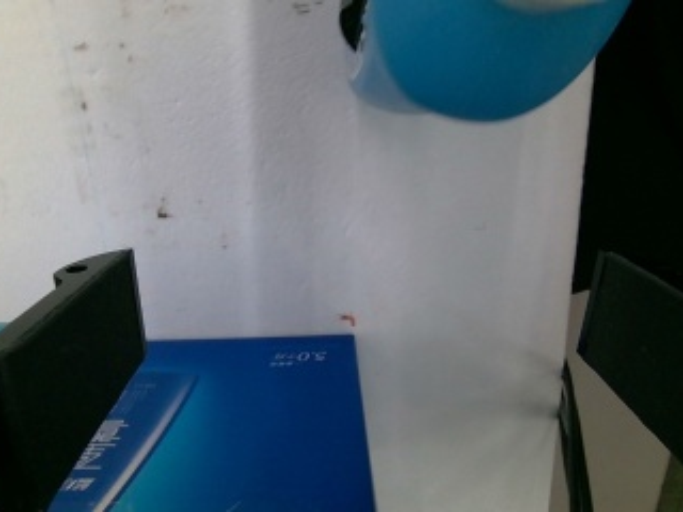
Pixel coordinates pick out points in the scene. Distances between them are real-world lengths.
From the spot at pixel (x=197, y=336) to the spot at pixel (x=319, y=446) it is 5 inches.
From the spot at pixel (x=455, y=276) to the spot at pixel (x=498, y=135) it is 4 inches.
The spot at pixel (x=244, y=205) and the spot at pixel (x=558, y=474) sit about 12 inches from each other.
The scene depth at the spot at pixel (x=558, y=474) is 14 inches.
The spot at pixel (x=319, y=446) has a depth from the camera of 8 inches.
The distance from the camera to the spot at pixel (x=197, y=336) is 12 inches.
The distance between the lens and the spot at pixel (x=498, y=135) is 11 inches.
